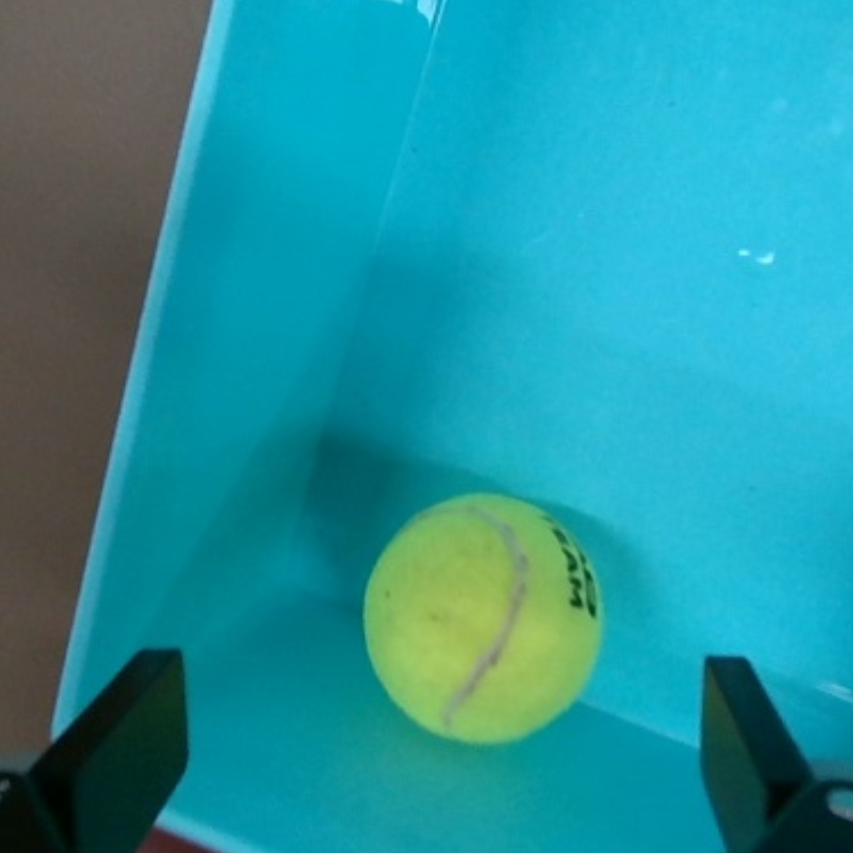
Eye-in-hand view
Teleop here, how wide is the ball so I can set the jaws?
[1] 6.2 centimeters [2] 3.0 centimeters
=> [1]
